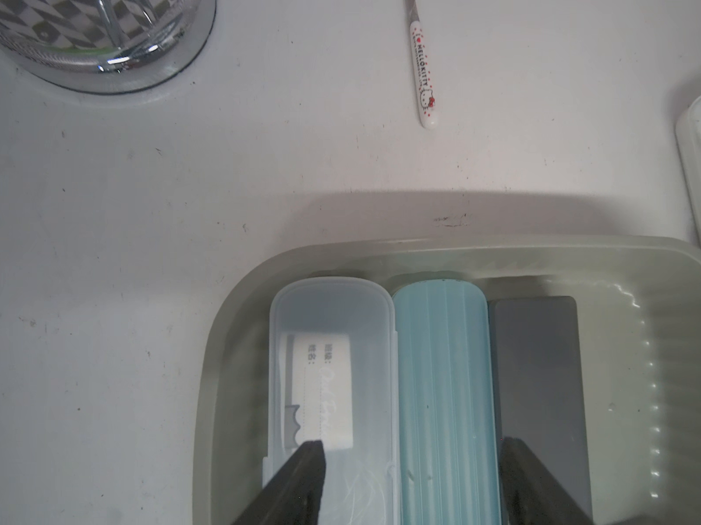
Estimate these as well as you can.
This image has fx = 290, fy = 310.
Where along the depth axis is point [183, 29], counting from the camera in cm? Round it. Answer in JSON.
=> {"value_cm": 23}
What depth does the camera see point [373, 195] at in cm? Round it. Answer in JSON.
=> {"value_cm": 24}
What distance is point [477, 486] from the camera at in cm? Round it. Answer in JSON.
=> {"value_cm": 19}
